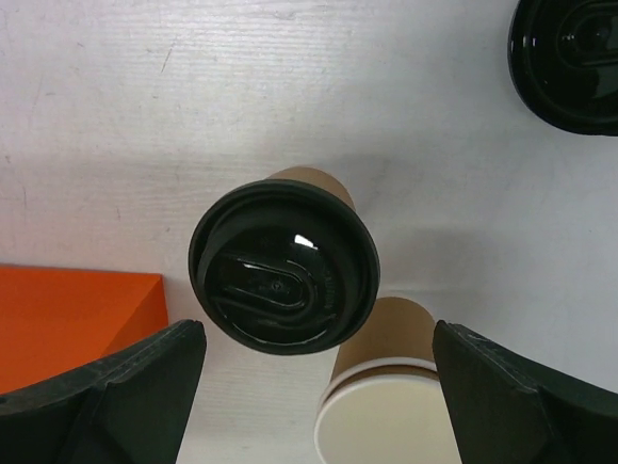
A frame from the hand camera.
Query: In a horizontally flipped copy of this photo, which side would the unlidded cup at pixel (384, 434) be on compared with the black lid at pixel (285, 260), right or left?
Result: Left.
Query: Viewing this photo the right way up, on which side of the black lid at pixel (285, 260) does the unlidded cup at pixel (384, 434) appear: left or right?
Result: Right.
